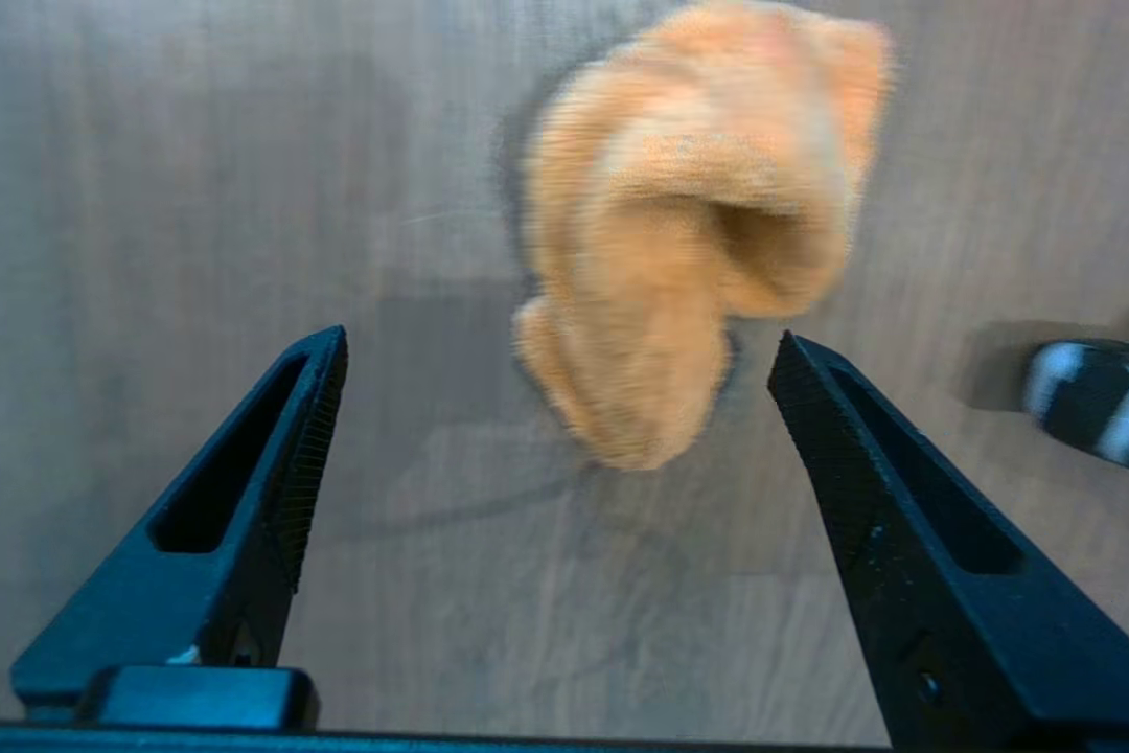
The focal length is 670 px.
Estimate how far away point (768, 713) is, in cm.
30.7
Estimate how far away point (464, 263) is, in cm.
22.8
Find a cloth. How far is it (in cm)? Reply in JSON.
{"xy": [686, 230], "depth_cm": 18.5}
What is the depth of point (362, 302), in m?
0.231
